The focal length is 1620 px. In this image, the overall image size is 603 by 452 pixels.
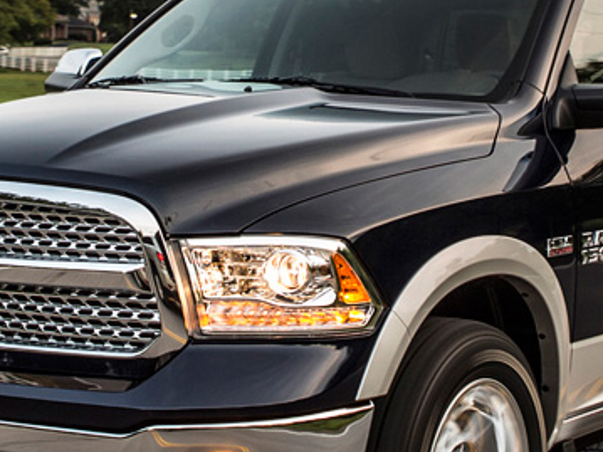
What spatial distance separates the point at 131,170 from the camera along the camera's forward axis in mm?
3847

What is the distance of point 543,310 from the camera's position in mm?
4566

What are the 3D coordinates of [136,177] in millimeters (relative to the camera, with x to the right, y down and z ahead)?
(-385, -114, 3813)

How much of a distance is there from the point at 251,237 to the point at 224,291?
0.46 feet

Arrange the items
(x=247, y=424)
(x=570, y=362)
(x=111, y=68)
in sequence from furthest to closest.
(x=111, y=68)
(x=570, y=362)
(x=247, y=424)

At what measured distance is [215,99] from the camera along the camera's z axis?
4.70 meters

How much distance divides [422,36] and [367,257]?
1510 mm

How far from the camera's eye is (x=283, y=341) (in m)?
3.73

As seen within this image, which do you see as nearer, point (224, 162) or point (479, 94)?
point (224, 162)

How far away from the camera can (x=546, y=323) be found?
4596 mm

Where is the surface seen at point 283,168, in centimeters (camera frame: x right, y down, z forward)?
(-4, -14, 393)

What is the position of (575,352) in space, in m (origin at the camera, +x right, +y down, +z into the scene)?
(0.80, 0.37, 4.72)

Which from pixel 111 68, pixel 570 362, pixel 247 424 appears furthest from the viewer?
pixel 111 68

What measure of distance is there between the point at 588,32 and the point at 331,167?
1.54 metres

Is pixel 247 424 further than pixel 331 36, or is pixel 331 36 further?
pixel 331 36

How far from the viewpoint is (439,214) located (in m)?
4.13

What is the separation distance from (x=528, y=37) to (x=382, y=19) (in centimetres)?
56

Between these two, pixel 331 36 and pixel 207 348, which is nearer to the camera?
pixel 207 348

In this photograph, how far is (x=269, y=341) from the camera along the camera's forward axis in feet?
12.2

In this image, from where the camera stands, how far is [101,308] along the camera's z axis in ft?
12.4

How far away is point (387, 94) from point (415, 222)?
996 mm

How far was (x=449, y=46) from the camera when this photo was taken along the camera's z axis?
511 cm

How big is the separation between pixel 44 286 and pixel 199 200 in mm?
419
